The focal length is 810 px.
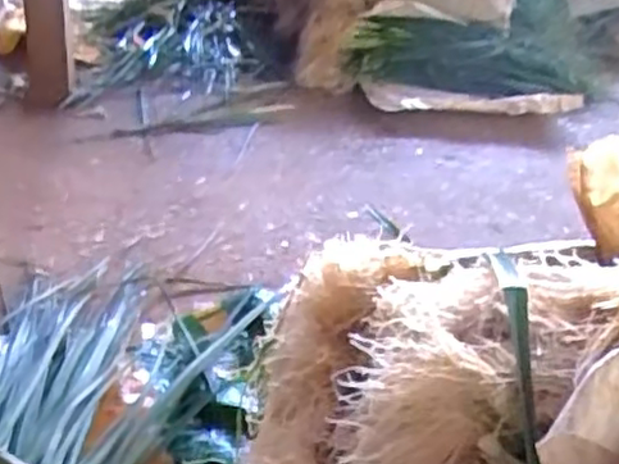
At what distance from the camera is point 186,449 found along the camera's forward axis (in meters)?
1.026

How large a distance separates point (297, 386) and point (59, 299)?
0.713 metres

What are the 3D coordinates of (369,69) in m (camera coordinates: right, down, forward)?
(0.186, -0.506, 2.531)

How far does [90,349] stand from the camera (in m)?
1.190

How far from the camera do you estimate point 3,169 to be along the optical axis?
182.6 centimetres

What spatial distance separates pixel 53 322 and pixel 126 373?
0.503 ft

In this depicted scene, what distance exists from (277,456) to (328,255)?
0.202 meters

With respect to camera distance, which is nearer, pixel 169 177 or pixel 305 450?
pixel 305 450

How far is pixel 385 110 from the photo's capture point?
7.438ft

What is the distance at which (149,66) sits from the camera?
245.7cm

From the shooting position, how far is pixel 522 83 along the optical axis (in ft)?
8.183

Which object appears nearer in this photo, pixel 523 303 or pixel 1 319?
pixel 523 303

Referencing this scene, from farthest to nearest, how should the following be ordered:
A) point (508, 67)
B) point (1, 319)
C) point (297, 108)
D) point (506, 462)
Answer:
point (508, 67)
point (297, 108)
point (1, 319)
point (506, 462)

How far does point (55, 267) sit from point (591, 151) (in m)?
0.914

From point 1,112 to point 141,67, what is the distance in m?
0.635

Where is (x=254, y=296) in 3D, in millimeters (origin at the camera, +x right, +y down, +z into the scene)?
(-87, 102, 1268)

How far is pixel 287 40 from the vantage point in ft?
9.232

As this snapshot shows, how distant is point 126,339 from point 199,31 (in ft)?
5.741

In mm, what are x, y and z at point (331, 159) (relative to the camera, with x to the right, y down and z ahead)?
(52, -176, 1964)

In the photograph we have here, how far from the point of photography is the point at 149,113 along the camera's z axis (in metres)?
2.097

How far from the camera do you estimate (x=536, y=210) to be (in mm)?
1720

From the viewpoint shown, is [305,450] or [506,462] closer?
[506,462]

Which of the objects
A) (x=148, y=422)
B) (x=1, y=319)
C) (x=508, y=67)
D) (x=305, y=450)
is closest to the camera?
(x=305, y=450)
